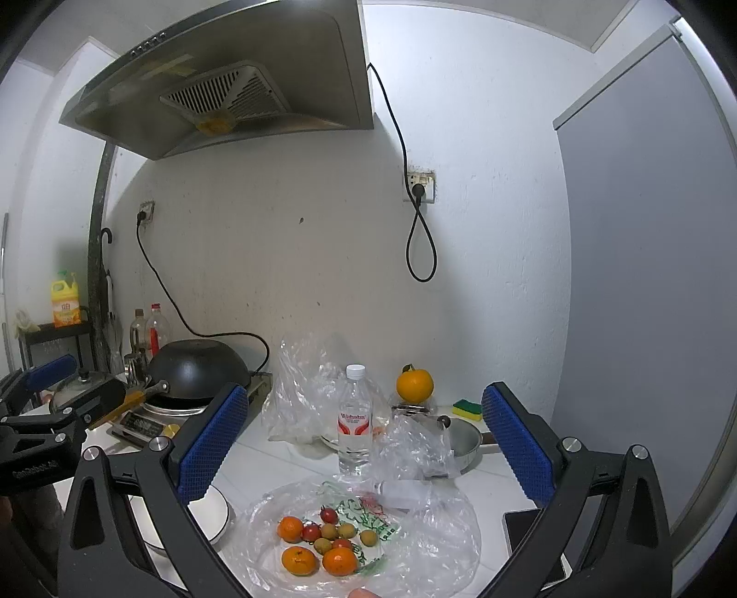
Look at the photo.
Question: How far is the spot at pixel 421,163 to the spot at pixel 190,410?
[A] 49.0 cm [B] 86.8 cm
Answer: B

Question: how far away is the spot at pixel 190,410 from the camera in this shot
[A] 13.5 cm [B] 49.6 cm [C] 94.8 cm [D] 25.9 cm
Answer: B

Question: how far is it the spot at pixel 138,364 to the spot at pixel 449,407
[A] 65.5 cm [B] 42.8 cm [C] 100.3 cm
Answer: C

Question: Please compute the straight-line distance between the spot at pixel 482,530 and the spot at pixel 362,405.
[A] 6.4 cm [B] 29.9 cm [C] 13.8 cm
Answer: B

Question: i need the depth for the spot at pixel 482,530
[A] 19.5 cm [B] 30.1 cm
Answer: B

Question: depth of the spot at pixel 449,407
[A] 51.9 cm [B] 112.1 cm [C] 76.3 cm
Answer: C

